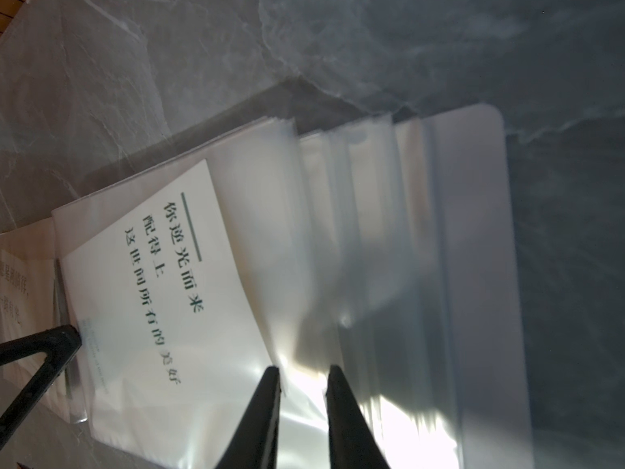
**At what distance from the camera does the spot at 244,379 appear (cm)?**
About 11.6 cm from the camera.

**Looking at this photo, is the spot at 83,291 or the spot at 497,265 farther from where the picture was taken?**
The more distant is the spot at 83,291.

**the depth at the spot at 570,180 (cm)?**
Its depth is about 7.3 cm.

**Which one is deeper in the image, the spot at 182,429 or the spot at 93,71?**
Farther: the spot at 93,71

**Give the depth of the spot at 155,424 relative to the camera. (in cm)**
The depth is 14.2 cm.

